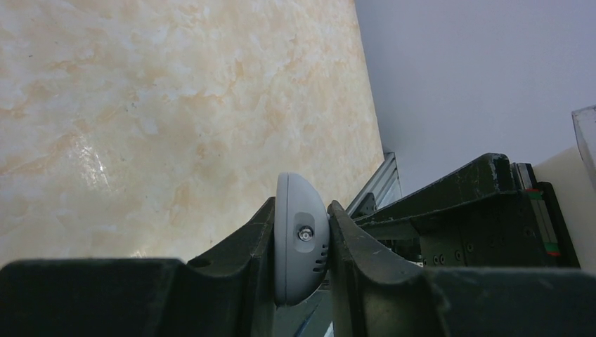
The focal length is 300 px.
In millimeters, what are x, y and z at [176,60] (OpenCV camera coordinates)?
(-118, -101, 281)

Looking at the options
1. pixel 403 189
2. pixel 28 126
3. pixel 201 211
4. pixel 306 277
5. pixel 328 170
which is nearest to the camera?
pixel 306 277

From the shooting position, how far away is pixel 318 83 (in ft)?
1.657

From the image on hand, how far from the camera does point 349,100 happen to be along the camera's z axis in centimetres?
60.5

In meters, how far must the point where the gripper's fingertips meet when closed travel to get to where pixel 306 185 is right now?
0.037

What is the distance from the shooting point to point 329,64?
542 mm

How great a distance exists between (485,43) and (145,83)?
65.9 cm

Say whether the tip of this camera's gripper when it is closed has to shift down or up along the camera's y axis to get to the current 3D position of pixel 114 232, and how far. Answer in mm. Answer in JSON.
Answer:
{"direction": "down", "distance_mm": 29}

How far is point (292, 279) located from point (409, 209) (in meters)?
0.097

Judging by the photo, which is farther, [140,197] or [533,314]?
[140,197]

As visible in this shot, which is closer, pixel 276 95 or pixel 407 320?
pixel 407 320

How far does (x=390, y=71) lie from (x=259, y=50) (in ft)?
1.498

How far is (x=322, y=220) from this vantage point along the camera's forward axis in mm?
111

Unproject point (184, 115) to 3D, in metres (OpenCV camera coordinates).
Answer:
(-0.112, -0.050, 0.285)

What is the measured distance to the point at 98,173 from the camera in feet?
0.725

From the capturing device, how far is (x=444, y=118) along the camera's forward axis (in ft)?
2.366

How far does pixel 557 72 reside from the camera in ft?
1.923

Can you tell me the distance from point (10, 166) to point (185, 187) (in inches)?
4.84

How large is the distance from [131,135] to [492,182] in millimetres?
250

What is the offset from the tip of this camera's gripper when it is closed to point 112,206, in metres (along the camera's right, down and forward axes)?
(-0.144, 0.010, 0.078)

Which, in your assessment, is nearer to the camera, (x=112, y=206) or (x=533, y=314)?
(x=533, y=314)

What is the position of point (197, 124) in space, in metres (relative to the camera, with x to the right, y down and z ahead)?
(-0.103, -0.043, 0.297)

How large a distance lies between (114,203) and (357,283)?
0.737ft

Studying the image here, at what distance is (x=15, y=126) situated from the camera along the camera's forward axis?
0.604 ft

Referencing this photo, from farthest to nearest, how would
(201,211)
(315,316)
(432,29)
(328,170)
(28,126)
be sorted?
1. (432,29)
2. (328,170)
3. (315,316)
4. (201,211)
5. (28,126)

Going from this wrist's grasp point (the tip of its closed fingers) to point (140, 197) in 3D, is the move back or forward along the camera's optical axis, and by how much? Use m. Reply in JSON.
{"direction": "forward", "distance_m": 0.097}

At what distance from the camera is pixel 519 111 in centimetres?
64.0
